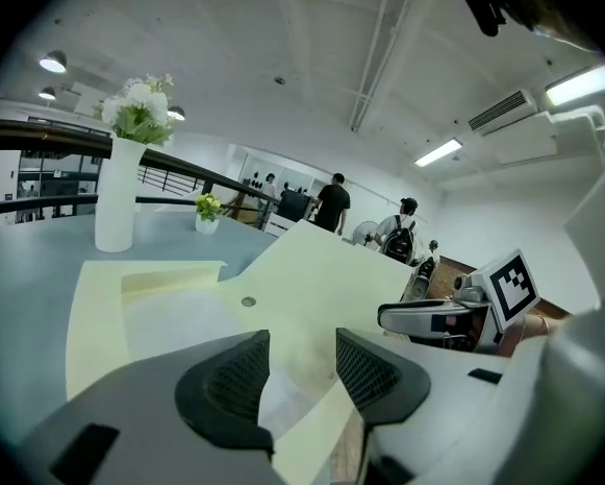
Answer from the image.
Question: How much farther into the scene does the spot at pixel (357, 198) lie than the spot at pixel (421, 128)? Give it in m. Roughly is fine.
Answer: 1.4

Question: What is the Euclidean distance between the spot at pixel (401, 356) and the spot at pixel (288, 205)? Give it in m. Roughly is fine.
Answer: 2.3

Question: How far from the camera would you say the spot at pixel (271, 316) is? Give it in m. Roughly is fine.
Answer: 0.3

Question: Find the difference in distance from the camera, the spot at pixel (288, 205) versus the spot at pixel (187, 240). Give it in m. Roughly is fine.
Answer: 1.8

